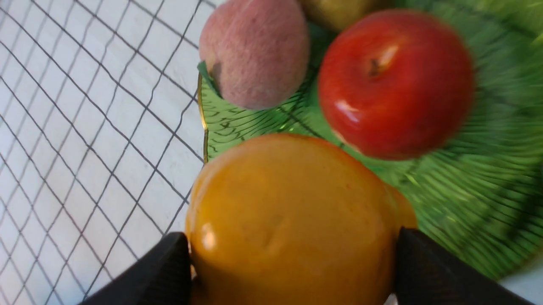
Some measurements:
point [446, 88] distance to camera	7 in.
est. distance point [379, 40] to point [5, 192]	20 in.
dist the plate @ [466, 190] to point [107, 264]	13 in.
